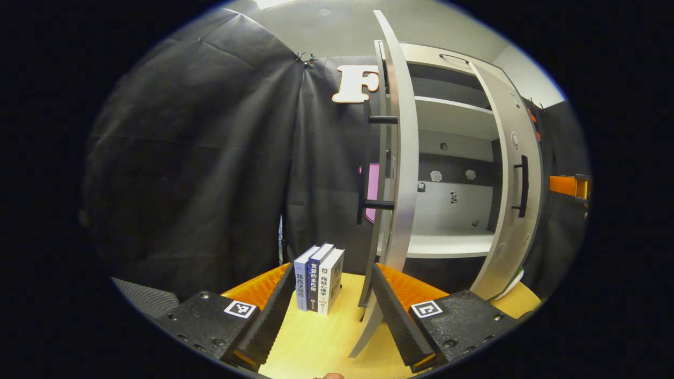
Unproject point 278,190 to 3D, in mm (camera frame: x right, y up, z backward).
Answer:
(-244, -2, -683)

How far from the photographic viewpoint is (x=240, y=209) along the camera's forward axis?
496 millimetres

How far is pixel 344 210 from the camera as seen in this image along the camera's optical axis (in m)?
0.793

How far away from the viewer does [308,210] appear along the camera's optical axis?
78.3 cm

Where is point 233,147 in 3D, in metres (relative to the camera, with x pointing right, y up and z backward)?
(-0.322, 0.151, -0.449)

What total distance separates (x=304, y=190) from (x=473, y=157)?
29.60 inches

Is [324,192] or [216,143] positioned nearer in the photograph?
[216,143]

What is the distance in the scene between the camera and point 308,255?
49.0 cm

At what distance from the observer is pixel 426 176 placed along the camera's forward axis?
0.576 m

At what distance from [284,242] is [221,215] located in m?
0.417

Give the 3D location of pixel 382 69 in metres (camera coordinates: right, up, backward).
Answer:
(0.133, 0.391, -0.367)

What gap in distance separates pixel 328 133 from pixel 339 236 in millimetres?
570

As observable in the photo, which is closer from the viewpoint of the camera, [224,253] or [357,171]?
[224,253]

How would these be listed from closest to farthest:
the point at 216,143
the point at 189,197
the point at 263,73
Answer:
the point at 189,197 < the point at 216,143 < the point at 263,73

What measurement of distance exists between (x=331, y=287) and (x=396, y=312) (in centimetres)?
49.2

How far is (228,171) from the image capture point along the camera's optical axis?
0.440 metres

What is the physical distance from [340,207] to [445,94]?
2.427ft

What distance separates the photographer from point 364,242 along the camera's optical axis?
778 mm

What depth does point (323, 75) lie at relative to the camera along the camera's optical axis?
772 millimetres

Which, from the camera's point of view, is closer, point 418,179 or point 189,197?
point 189,197

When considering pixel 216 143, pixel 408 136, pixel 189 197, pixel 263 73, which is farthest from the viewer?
pixel 263 73

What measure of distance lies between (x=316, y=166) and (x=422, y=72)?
64.4 centimetres

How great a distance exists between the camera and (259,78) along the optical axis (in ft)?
1.589
